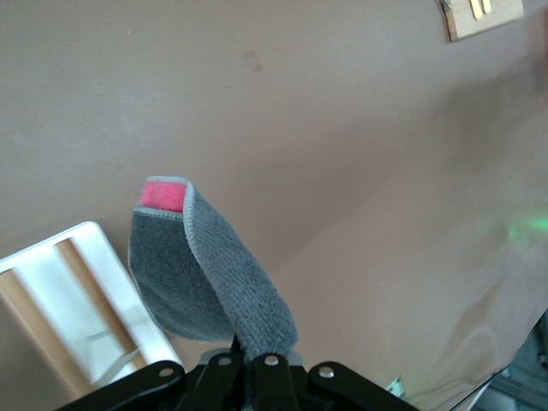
Point [95, 207] — depth?
A. 0.628 metres
B. 0.374 metres
B
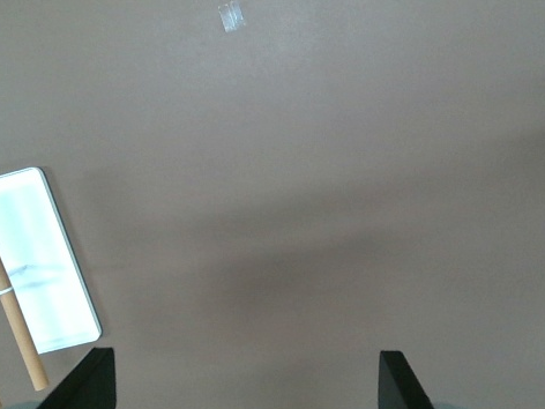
Point [118, 96] — depth?
A. 0.531 metres
B. 0.273 metres
C. 1.032 metres
A
